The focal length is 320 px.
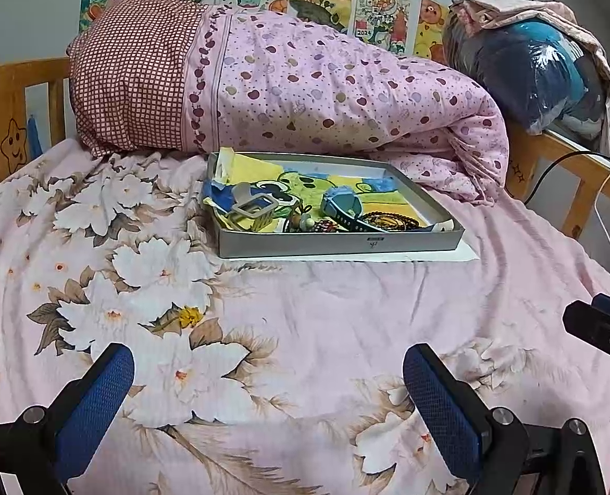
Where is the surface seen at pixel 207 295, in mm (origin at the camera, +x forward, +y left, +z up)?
(278, 88, -43)

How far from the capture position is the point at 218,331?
244 millimetres

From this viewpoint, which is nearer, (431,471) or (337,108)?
(431,471)

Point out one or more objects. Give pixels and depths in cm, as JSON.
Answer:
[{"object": "grey buckle strap", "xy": [253, 206], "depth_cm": 39.4}, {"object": "blue watch", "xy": [342, 206], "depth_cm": 45.4}, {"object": "rolled pink duvet", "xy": [316, 87], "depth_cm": 51.6}, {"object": "shallow grey tray", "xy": [342, 245], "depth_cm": 37.5}]

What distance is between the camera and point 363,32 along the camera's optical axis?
1.12 metres

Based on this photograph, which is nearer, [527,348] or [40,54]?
[527,348]

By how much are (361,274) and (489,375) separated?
18.1cm

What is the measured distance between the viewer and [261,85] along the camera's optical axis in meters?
0.51

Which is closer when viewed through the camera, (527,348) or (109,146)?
(527,348)

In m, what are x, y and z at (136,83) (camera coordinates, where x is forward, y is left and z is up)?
(0.454, 0.288, 0.295)

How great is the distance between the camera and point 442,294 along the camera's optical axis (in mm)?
351

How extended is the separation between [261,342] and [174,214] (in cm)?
23.9

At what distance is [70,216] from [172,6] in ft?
1.66

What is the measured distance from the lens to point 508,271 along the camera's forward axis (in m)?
0.41

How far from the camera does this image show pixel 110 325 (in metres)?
0.22

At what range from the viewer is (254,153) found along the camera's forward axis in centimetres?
53.3

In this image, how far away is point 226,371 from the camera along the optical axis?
0.21 m

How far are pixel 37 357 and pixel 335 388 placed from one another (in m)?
0.23
